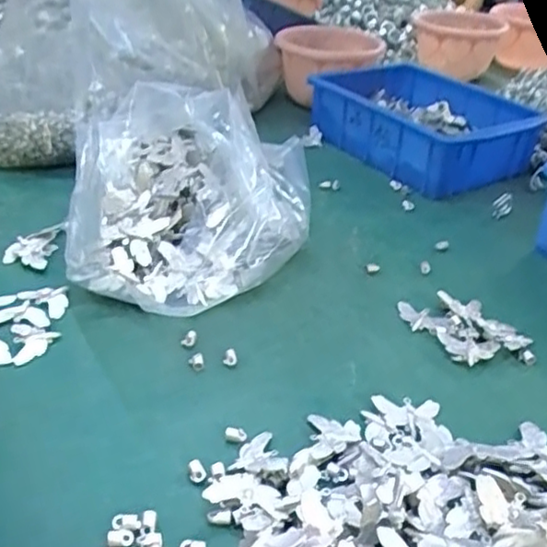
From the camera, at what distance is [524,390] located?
0.43 meters

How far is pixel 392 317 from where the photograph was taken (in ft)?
1.62

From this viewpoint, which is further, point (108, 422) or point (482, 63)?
point (482, 63)

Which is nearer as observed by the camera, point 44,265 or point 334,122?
point 44,265

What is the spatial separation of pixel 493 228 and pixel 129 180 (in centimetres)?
35.3

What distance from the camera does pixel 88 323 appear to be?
463mm

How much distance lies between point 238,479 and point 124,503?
0.198 feet

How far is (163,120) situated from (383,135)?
0.26 metres

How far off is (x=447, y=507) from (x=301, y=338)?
0.17 metres

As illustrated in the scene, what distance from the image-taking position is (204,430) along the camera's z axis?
0.38 metres

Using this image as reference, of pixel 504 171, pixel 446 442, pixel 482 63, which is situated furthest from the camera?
pixel 482 63

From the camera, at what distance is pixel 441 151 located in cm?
65.3

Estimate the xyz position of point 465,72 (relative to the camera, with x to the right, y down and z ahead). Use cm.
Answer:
(30.8, -32.3, 101.8)

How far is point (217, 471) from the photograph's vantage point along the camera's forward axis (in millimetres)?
349

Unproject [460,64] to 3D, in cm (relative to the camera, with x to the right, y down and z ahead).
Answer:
(29.9, -33.4, 100.9)

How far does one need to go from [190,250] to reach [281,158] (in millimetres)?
221

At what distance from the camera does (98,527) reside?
31.9 cm

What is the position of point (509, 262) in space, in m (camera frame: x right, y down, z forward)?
(0.213, -0.010, 0.572)

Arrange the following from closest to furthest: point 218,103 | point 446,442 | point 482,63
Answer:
1. point 446,442
2. point 218,103
3. point 482,63

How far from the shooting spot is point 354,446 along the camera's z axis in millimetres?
371

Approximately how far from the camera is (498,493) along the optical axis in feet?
1.03

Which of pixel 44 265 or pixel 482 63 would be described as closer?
pixel 44 265

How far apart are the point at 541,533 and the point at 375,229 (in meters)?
0.35
